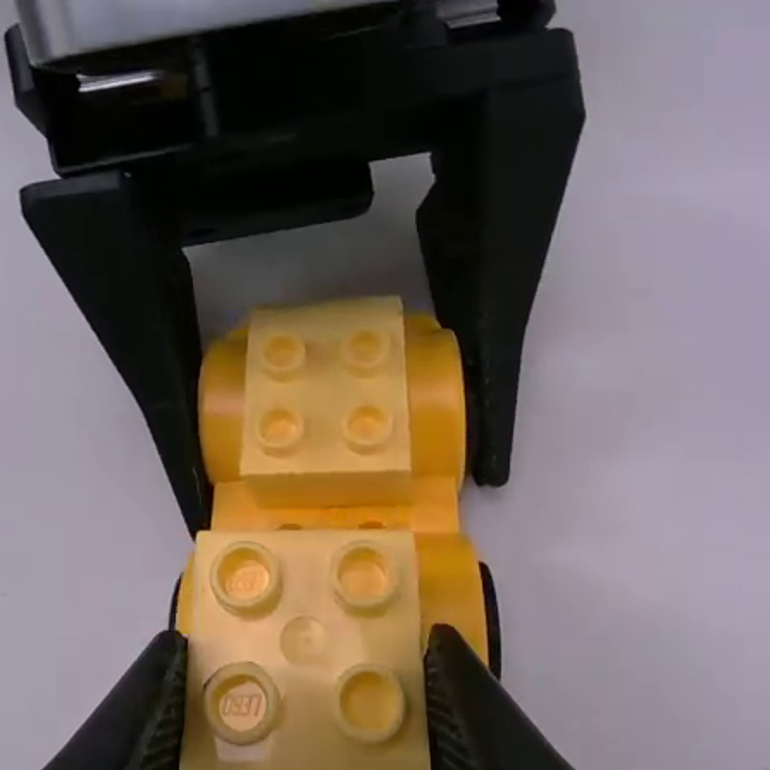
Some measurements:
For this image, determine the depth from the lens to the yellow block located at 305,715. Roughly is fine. Roughly 8 centimeters.
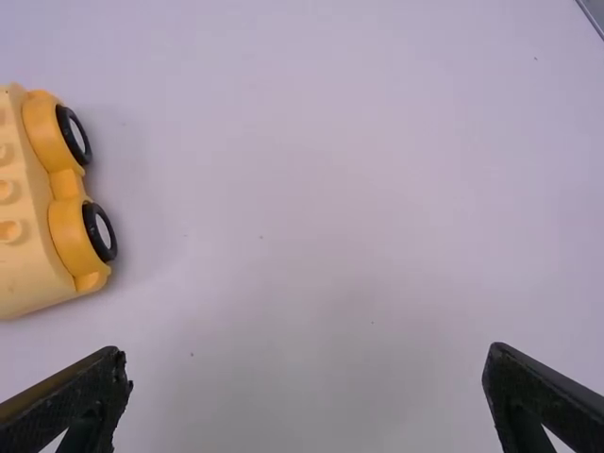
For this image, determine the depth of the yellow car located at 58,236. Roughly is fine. Roughly 14 centimeters.
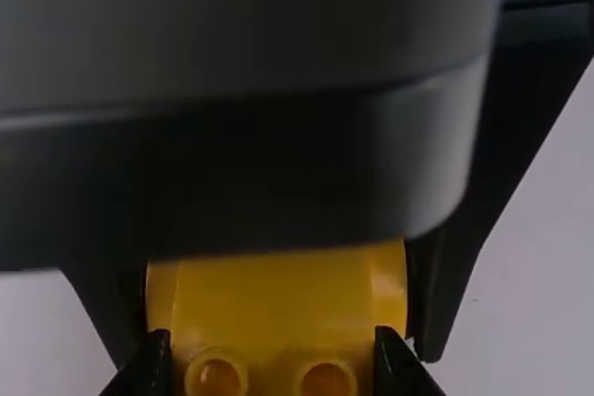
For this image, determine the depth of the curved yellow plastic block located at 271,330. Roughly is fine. Roughly 9 centimeters.
